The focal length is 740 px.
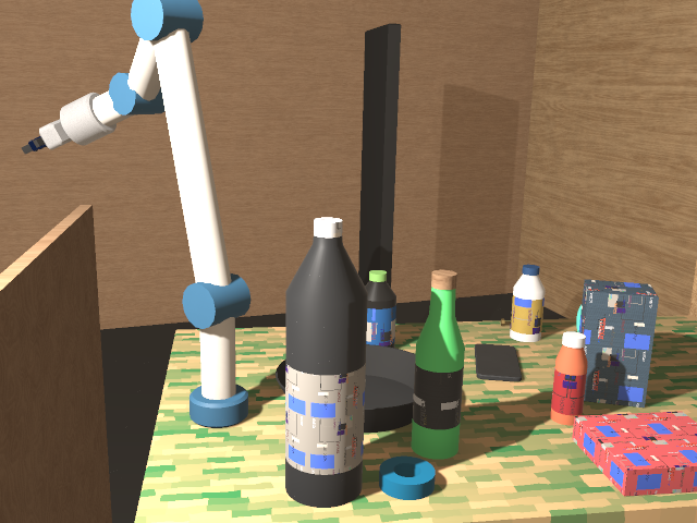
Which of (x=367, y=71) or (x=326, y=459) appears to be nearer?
(x=326, y=459)

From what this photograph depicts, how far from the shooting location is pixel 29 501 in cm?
87.1

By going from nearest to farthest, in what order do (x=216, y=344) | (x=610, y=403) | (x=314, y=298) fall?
1. (x=314, y=298)
2. (x=216, y=344)
3. (x=610, y=403)

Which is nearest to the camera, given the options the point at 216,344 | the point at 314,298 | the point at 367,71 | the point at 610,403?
the point at 314,298

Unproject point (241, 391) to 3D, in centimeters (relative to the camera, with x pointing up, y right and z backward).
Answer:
(-17.9, -14.7, -101.1)

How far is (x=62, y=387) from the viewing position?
104.4 cm

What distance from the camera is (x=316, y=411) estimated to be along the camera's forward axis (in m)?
0.777

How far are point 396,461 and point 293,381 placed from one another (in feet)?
0.585

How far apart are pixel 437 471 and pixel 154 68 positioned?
0.641 m

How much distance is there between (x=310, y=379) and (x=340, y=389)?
0.033 meters

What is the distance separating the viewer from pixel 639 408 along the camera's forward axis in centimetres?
107.1

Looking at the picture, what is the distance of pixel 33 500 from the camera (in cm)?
88.5

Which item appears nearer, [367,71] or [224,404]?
[224,404]

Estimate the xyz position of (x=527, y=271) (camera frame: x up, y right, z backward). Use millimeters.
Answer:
(-18, 320, -1316)

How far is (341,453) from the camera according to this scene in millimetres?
793

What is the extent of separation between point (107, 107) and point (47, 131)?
3.79 inches

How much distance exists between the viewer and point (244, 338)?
4.322ft

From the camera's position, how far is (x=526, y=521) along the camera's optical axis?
799 millimetres

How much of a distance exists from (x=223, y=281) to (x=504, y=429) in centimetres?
42.5

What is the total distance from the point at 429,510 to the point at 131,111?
685 millimetres

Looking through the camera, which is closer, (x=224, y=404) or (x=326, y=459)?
(x=326, y=459)

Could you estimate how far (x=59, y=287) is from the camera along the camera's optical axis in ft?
3.390

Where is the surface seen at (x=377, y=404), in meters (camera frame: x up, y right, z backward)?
(-0.205, 0.041, -1.052)
